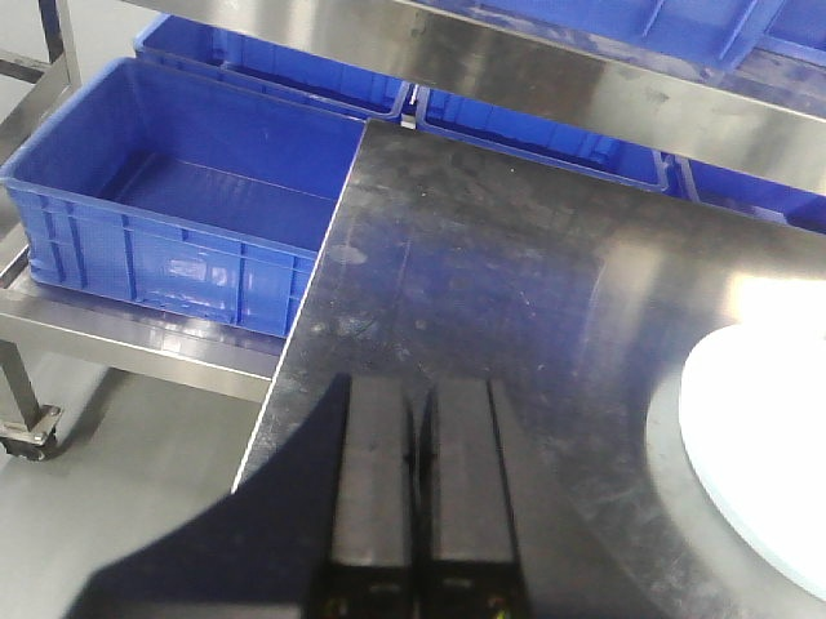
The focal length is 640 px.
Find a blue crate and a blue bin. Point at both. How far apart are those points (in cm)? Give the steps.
Blue crate: at (178, 192), depth ~ 102.4 cm
Blue bin: at (525, 136), depth ~ 113.4 cm
Offset in the image plane ~ 58.4 cm
Depth offset = 113.4 - 102.4 = 11.0 cm
Distance = sqrt(offset in the image plane**2 + depth offset**2) = sqrt(58.4**2 + 11.0**2) = 59.4 cm
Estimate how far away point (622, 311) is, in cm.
43.0
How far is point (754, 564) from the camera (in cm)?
31.9
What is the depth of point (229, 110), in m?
0.997
